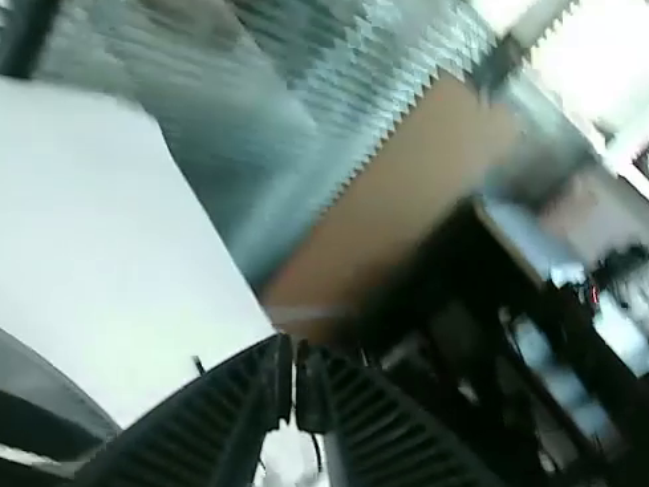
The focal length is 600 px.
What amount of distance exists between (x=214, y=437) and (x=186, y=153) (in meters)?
0.994

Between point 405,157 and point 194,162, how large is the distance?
538 mm

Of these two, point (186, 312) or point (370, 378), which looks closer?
point (370, 378)

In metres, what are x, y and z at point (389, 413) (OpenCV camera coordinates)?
(0.012, 0.030, 0.106)

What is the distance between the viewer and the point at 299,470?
56.6 cm

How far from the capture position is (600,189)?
190.8 cm

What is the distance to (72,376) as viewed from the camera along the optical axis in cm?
47.6

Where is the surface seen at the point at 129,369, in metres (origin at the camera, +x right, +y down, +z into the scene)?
(-0.169, 0.109, 0.515)

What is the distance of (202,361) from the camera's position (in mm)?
578

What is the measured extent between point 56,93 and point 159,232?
0.727 ft

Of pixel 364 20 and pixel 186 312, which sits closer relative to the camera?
pixel 186 312

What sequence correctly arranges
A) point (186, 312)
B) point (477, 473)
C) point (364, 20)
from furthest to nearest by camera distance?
1. point (364, 20)
2. point (186, 312)
3. point (477, 473)

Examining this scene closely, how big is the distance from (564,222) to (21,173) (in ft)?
5.731

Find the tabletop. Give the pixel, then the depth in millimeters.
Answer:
(43, 179), 607 millimeters

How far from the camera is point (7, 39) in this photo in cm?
67.1

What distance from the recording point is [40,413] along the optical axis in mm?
150

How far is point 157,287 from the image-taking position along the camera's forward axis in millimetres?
606

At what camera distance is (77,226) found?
59.3 cm
